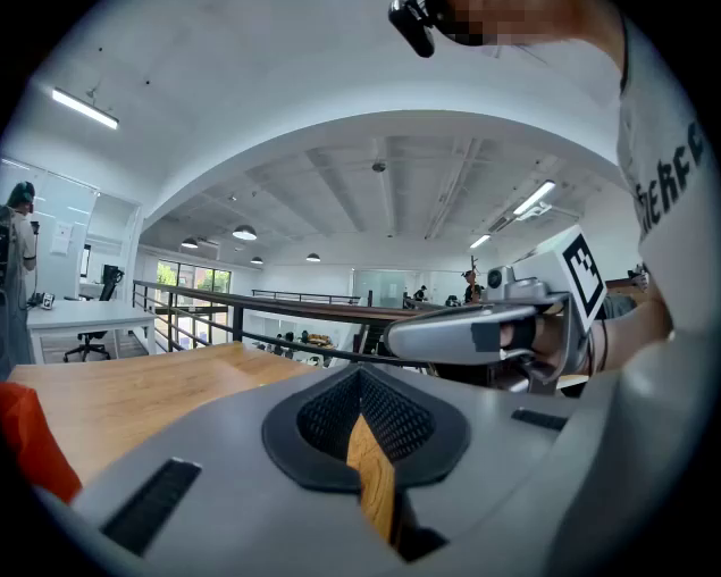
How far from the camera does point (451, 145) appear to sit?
204.6cm

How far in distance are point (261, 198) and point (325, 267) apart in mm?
3052

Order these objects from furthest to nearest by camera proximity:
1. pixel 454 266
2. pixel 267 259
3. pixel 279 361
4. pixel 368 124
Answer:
pixel 267 259 > pixel 454 266 > pixel 368 124 > pixel 279 361

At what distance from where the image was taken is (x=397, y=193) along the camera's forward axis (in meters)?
3.617

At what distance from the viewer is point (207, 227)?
434.4 cm

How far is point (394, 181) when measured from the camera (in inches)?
125.94

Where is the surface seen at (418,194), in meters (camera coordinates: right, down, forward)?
(1.371, -2.197, 3.592)

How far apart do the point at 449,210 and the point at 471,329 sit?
4771mm

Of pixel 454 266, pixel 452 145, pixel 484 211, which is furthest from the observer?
pixel 454 266

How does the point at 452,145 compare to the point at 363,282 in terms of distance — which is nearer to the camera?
the point at 452,145

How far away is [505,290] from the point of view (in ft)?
0.427

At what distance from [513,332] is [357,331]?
4759 millimetres

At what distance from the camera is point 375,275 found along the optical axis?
586.6cm

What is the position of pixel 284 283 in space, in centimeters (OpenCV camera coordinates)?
(-282.9, -18.0, 603.0)

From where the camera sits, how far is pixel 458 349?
9.7 centimetres

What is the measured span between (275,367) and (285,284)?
5.992m

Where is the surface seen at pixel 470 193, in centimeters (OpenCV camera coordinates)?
(249.5, -211.8, 315.7)

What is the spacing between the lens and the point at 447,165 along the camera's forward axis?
8.316 ft

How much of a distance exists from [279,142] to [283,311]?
123.3 cm

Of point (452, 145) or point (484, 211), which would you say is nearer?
point (452, 145)

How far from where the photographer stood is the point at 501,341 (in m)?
0.094

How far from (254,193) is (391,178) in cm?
308.8

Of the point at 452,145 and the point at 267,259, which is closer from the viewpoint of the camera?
the point at 452,145
